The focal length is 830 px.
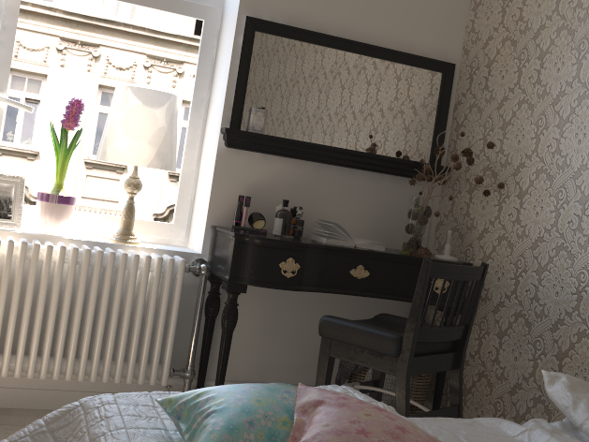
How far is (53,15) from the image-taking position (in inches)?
138

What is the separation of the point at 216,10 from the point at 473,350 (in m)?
1.89

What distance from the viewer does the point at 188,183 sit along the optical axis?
3.76 m

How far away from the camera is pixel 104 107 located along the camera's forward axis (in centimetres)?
360

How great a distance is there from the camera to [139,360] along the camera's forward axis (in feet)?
11.1

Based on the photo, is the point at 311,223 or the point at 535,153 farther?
the point at 311,223

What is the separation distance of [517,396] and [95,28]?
7.63 ft

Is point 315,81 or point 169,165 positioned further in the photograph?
point 315,81

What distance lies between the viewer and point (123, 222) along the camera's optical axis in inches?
138

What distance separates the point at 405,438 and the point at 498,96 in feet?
8.43

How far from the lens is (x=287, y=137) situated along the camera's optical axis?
3643mm

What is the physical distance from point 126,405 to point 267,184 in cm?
194

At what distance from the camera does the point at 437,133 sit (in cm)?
391

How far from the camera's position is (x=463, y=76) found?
12.7 feet

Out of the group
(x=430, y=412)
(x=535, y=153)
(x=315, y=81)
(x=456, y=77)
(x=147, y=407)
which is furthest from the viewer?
(x=456, y=77)

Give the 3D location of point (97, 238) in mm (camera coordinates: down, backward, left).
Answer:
(73, -3551, 842)

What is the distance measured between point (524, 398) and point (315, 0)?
1.90 metres

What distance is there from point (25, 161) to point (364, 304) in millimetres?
1638

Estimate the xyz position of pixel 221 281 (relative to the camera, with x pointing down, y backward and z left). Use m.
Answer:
(0.25, -3.50, 0.31)

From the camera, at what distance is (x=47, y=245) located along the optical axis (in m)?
3.17

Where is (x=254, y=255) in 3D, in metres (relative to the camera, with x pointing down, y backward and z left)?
(0.13, -3.23, 0.16)

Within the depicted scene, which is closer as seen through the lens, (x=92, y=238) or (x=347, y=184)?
(x=92, y=238)

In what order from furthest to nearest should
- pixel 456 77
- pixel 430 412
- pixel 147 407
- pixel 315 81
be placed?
pixel 456 77 > pixel 315 81 > pixel 430 412 > pixel 147 407
